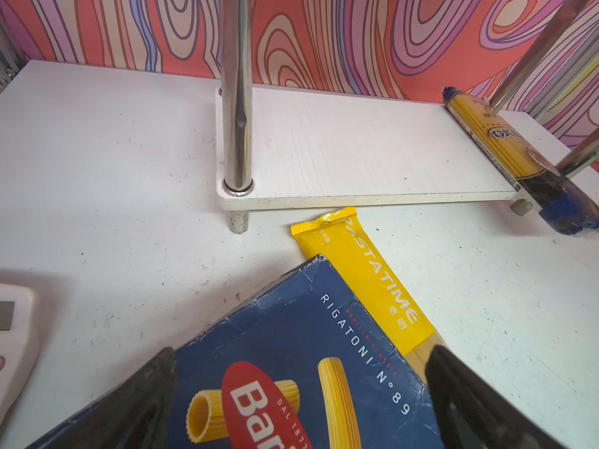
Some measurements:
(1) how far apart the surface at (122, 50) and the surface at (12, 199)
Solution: approx. 0.326 metres
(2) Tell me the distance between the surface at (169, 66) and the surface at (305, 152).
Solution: approx. 0.377 metres
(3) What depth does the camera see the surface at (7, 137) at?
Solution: approx. 0.307 metres
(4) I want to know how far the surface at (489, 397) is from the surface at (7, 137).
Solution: approx. 0.495 metres
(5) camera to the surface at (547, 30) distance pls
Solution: approx. 0.365 metres
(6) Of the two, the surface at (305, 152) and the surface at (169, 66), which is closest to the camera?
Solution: the surface at (305, 152)
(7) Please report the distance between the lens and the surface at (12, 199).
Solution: approx. 0.263 metres
